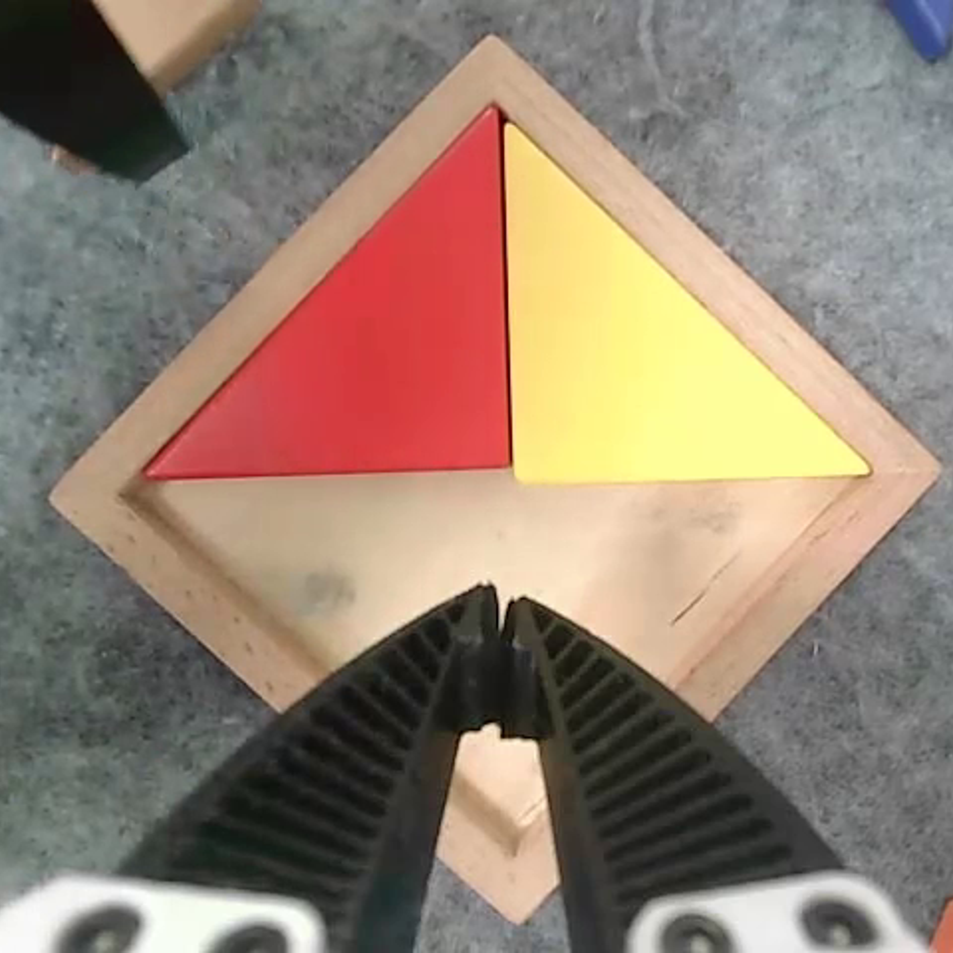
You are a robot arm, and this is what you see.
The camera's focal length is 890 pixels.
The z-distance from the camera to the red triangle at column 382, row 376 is 6.7 inches.
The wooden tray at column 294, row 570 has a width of 4.8 inches.
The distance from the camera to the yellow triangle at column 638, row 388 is 6.8 inches.
